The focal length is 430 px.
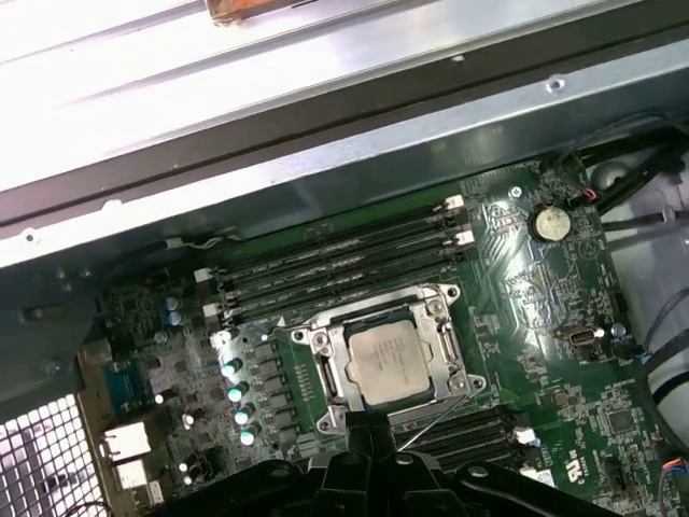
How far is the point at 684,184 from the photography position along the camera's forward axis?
0.260m

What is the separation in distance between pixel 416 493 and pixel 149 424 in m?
0.190

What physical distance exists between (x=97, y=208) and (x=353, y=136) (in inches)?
2.65

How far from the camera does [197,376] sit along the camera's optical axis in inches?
10.11

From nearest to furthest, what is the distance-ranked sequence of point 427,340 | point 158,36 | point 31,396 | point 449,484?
point 449,484, point 31,396, point 427,340, point 158,36

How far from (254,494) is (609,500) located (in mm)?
246

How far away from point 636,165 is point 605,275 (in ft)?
0.245

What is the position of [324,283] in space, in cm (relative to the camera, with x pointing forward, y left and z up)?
(25.3, 1.0, -1.2)

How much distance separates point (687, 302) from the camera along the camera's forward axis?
0.260 meters

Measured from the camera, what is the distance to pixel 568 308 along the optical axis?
0.250 meters

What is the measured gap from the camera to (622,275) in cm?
26.2

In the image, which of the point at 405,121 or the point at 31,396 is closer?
the point at 405,121

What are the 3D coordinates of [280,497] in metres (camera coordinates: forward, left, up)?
(0.103, 0.015, -0.057)

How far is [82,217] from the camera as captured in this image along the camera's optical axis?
10.8 cm

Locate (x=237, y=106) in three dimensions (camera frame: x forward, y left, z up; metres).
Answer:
(0.281, 0.069, 0.104)

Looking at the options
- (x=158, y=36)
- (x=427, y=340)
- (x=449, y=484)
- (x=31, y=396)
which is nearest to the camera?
(x=449, y=484)

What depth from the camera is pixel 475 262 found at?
0.826ft

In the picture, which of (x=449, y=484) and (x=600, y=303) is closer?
(x=449, y=484)

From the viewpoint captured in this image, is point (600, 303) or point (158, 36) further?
point (158, 36)

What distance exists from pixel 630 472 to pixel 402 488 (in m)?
0.227

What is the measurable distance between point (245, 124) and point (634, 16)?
0.097 m

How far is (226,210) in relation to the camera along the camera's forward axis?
0.612 ft

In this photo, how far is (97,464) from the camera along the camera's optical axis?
22.2 centimetres
